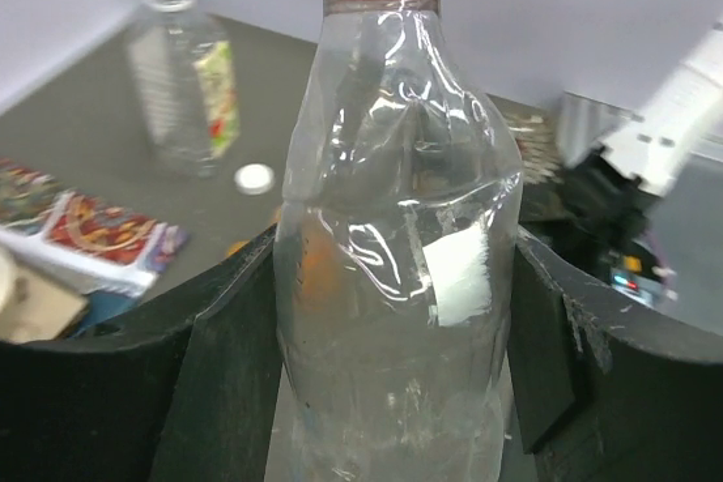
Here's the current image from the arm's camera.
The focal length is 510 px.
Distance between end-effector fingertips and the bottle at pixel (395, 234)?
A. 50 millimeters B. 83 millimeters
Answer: A.
